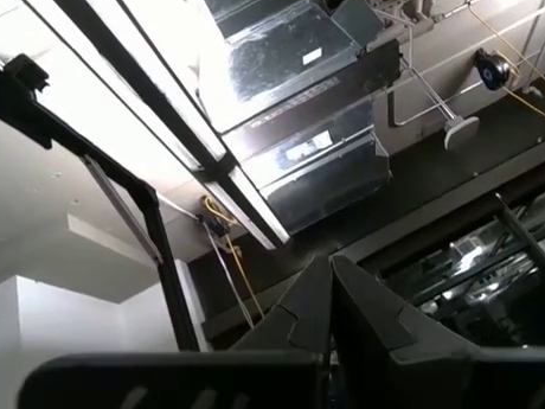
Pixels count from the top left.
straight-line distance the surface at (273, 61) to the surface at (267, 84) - 0.5 feet
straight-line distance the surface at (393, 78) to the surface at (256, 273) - 8.0 feet
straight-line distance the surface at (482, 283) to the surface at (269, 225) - 8.3 feet
